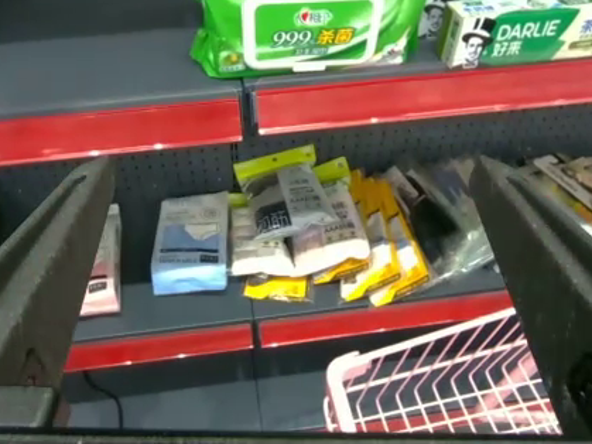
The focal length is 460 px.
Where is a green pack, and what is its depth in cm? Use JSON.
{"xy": [314, 3], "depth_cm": 36.1}
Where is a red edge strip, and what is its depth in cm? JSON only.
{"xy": [587, 81], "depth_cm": 43.2}
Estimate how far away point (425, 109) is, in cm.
42.5
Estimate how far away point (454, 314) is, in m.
0.72
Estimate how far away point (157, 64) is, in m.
0.44
